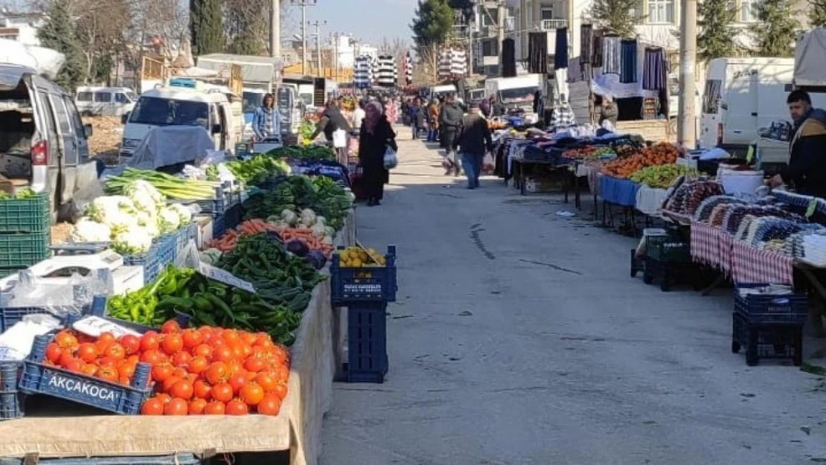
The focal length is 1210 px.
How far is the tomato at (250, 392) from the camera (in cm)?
493.8
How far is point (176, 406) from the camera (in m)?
4.891
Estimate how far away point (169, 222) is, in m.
10.039
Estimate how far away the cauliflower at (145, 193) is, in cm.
1032.0
